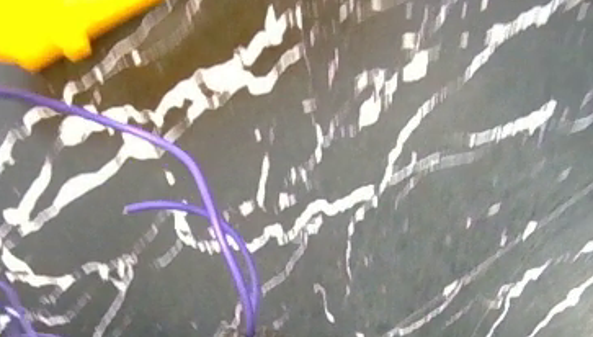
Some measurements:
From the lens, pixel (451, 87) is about two hundred forty-one millimetres away.
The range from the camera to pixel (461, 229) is two hundred twenty-two millimetres.
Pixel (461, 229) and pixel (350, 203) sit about thirty-nine millimetres from each other.
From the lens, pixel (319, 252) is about two hundred forty millimetres away.
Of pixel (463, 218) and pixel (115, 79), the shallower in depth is pixel (463, 218).
